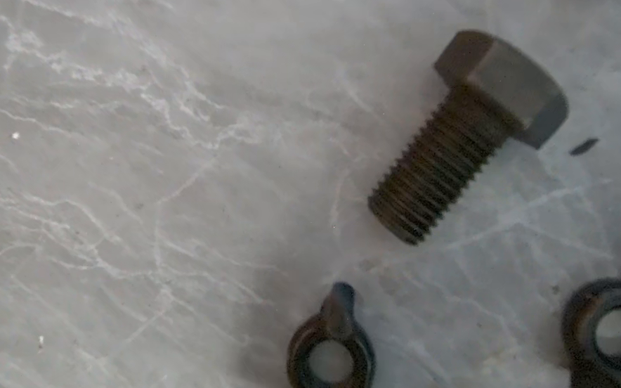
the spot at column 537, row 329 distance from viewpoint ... 4 inches.
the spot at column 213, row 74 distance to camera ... 5 inches.
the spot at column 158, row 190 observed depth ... 5 inches.
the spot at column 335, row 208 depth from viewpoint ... 5 inches.
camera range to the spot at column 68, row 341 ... 5 inches.
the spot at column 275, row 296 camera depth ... 5 inches.
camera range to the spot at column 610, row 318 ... 4 inches.
